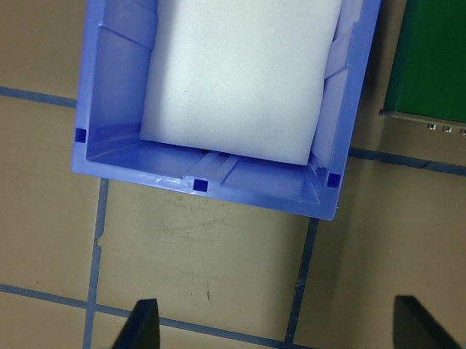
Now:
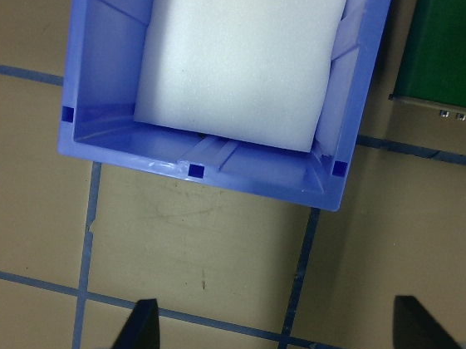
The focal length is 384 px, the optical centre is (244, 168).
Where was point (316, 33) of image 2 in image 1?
[309, 54]
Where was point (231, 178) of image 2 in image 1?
[233, 191]
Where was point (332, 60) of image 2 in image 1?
[325, 78]
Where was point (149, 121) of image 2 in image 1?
[155, 139]
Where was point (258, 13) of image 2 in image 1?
[255, 37]
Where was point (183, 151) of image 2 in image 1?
[187, 167]
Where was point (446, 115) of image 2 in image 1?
[433, 127]
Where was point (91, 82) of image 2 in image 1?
[102, 105]
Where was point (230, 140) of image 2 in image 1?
[231, 155]
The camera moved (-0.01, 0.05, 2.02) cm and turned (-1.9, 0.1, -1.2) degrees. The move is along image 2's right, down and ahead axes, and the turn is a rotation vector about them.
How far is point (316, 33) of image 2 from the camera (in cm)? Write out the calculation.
In image 1: (309, 54)
Lens distortion: small
Corrected for the turn = (309, 54) rotated by (1.9, -0.1, 1.2) degrees = (312, 41)
Parallax in y = 41 - 33 = 8 px, too small to triangulate
Depth ≈ 34.0 cm
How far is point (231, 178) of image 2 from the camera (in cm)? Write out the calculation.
In image 1: (233, 191)
Lens distortion: small
Corrected for the turn = (233, 191) rotated by (1.9, -0.1, 1.2) degrees = (232, 178)
Parallax in x = 232 - 231 = 1 px, too small to triangulate
Depth ≈ 26.9 cm
